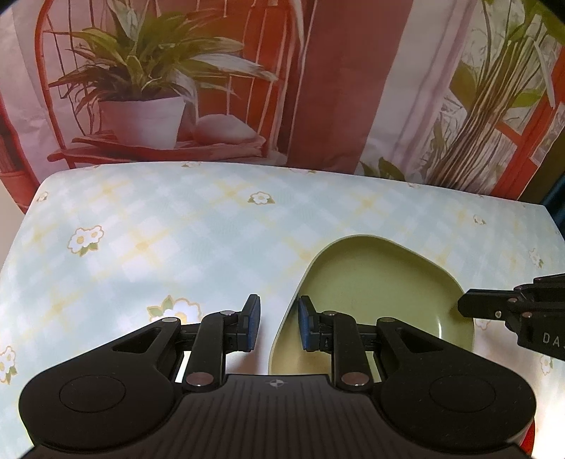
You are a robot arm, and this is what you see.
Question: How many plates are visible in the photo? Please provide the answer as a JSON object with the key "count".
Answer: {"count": 1}

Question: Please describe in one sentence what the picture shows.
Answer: The picture shows black gripper fingers in front of an olive green plate on a pale, flower-patterned surface, with a backdrop of plants and reddish furniture behind it.

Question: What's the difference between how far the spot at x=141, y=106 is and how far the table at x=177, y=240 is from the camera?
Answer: 68 mm farther.

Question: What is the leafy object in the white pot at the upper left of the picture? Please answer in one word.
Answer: Plant

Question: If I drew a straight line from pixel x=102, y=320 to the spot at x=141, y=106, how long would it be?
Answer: roughly 291 mm

